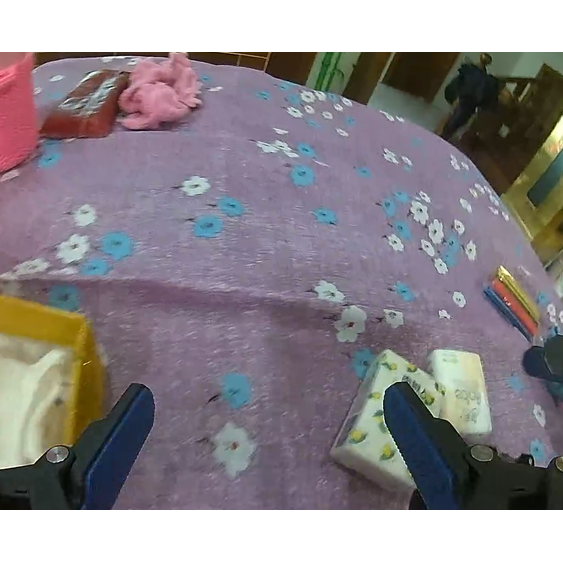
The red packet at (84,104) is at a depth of 25.0 cm.
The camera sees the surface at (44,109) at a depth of 23.2 cm.
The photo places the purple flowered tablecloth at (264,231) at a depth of 23.2 cm.
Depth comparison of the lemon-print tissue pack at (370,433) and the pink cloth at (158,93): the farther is the pink cloth.
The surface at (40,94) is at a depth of 27.6 cm.
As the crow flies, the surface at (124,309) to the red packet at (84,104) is 24.0 cm.
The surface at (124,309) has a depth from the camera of 16.3 cm.
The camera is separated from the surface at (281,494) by 13.0 cm.
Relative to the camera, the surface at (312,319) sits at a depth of 19.6 cm.
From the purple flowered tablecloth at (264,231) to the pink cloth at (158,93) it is 19.2 cm.
